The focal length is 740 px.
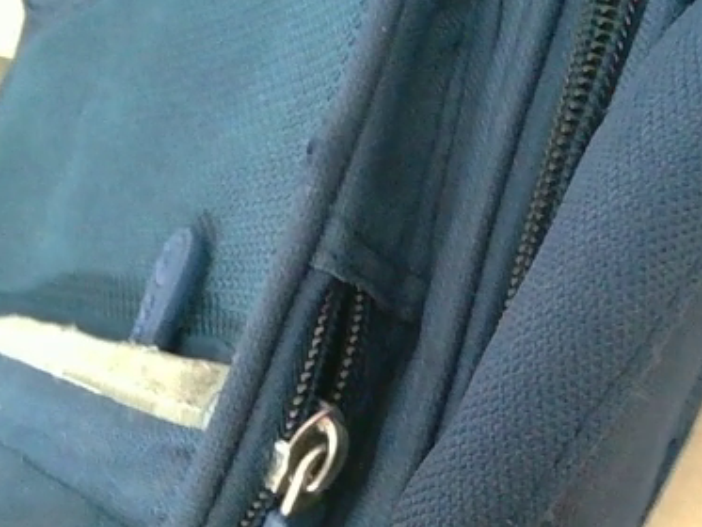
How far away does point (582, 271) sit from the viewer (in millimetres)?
69

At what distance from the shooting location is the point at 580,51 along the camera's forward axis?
108mm

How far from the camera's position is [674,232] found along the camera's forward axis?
68mm

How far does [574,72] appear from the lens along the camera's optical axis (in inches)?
4.27

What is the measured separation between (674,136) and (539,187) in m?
0.04

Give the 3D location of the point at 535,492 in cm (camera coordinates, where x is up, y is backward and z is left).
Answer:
(-2.1, -6.7, -1.7)

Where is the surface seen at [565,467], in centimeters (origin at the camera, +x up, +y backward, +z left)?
(-1.9, -6.7, -2.0)

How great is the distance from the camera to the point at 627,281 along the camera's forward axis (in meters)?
0.07

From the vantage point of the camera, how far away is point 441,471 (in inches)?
2.78

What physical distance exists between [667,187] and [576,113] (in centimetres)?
4.2

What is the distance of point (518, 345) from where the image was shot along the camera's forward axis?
70mm

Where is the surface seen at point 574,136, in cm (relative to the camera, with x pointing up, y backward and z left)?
(1.9, -10.9, -3.3)

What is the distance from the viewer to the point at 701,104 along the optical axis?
0.07 m

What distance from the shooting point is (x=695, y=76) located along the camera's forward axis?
7.2 cm
